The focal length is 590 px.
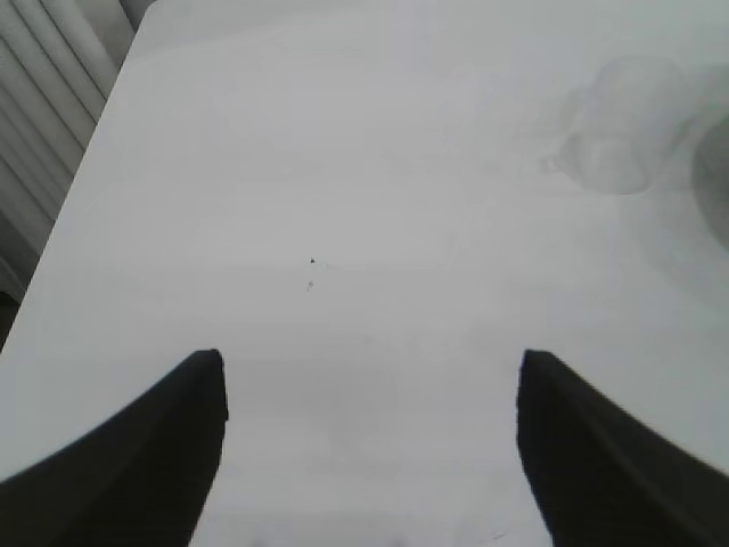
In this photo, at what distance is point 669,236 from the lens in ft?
1.39

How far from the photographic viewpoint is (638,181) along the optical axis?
44.9 cm

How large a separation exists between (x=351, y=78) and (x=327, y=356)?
27.2 cm

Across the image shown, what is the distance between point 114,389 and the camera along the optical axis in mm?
400

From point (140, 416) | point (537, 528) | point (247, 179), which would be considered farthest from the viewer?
point (247, 179)

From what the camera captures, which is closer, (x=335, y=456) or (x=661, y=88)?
(x=335, y=456)

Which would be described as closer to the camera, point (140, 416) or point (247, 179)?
point (140, 416)

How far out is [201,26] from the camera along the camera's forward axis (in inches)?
23.87

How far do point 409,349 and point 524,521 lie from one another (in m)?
0.12

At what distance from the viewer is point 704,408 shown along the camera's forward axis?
0.36 m

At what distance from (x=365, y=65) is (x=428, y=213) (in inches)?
7.14

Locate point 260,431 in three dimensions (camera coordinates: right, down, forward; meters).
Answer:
(-0.072, 0.110, 0.373)

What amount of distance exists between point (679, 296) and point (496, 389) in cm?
14.3

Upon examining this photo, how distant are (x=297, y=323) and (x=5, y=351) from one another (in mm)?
215

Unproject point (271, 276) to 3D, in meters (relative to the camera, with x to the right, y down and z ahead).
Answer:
(-0.075, 0.014, 0.432)

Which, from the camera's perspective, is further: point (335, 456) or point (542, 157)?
point (542, 157)

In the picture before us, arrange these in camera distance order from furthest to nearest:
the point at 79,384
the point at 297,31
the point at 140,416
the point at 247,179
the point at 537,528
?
the point at 297,31, the point at 247,179, the point at 79,384, the point at 537,528, the point at 140,416

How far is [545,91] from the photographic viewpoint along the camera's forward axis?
0.51m

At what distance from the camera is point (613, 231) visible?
427 mm

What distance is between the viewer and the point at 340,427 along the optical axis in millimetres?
369

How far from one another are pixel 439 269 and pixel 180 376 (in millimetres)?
328

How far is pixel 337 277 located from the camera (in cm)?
42.5

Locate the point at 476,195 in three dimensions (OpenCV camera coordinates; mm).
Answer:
(79, -47, 452)
